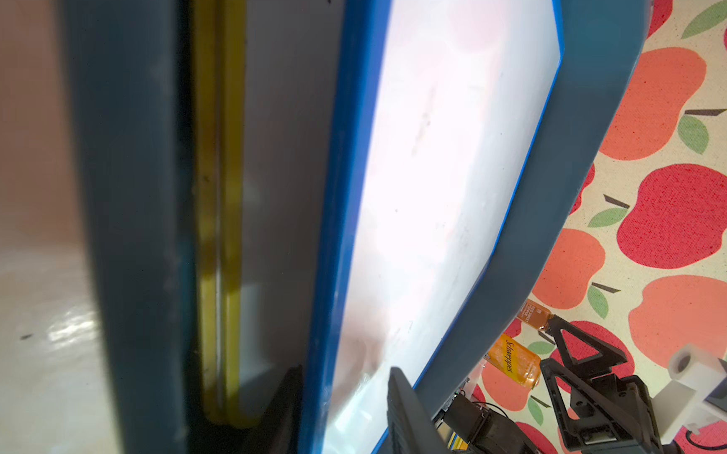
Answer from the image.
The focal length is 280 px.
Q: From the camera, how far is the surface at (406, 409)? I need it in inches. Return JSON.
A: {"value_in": 2.9}
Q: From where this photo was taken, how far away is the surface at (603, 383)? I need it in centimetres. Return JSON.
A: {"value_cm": 34.2}
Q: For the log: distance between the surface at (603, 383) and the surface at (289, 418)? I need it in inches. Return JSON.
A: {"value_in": 16.3}
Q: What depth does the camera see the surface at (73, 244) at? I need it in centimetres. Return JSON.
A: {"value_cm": 7.7}
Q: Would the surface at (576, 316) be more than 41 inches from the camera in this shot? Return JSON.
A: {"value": false}
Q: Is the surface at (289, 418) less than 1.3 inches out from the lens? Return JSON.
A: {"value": false}
